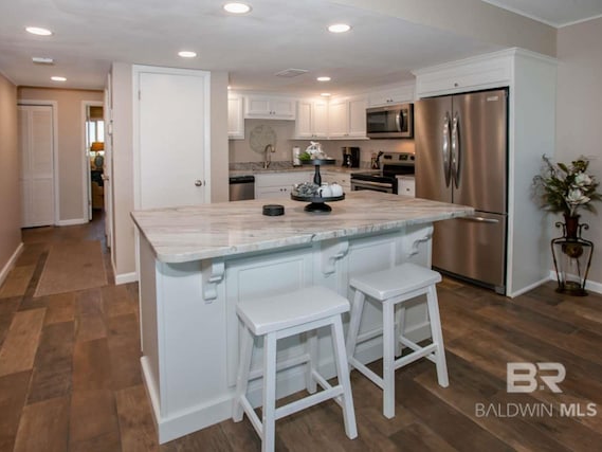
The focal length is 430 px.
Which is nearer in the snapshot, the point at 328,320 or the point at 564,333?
the point at 328,320

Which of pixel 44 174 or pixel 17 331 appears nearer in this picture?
pixel 17 331

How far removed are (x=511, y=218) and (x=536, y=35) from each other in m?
1.58

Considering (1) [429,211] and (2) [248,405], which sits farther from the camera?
(1) [429,211]

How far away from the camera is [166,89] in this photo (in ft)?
13.4

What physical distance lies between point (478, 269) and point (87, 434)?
11.0 feet

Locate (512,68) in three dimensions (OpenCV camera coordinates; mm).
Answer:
(1727, -1286, 3478)

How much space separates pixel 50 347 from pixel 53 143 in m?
5.01

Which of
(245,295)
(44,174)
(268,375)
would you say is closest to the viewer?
(268,375)

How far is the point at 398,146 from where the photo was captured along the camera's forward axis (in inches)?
231

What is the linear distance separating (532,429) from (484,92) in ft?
8.96

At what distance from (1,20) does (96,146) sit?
6826 millimetres

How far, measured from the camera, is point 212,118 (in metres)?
4.34

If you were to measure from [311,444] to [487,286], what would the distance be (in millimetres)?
2681

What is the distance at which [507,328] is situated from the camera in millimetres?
3145

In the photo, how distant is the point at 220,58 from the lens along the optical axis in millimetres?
3743

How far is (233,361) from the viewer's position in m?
2.10

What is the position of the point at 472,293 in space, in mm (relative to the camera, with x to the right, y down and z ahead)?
(1549, 612, 3854)

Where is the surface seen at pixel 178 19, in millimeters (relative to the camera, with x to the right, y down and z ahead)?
(-760, -1278, 2653)

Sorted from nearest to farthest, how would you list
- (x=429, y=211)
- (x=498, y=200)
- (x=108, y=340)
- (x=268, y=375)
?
(x=268, y=375) < (x=429, y=211) < (x=108, y=340) < (x=498, y=200)

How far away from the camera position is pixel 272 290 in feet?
7.09

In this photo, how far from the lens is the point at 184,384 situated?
199 centimetres

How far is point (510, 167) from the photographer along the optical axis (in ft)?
11.9
